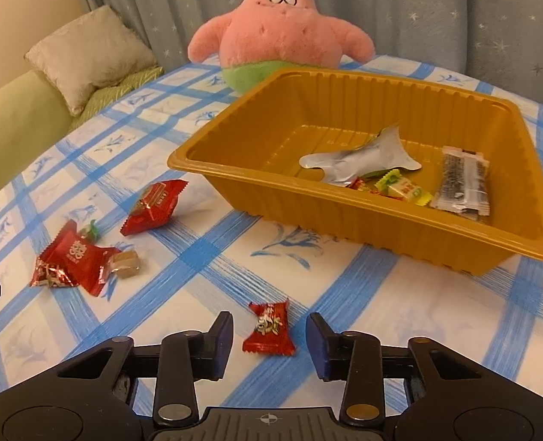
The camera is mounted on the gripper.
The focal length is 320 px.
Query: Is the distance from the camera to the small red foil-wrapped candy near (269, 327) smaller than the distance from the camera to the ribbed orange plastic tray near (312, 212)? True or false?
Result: true
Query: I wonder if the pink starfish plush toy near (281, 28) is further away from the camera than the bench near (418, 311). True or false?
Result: true
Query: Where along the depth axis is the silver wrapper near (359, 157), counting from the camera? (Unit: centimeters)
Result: Looks like 26.9 centimeters.
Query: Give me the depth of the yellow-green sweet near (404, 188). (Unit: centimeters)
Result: Close to 25.0 centimeters.
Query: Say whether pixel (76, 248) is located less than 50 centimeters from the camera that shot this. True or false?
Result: true
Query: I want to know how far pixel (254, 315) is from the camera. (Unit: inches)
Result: It's about 8.3 inches away.
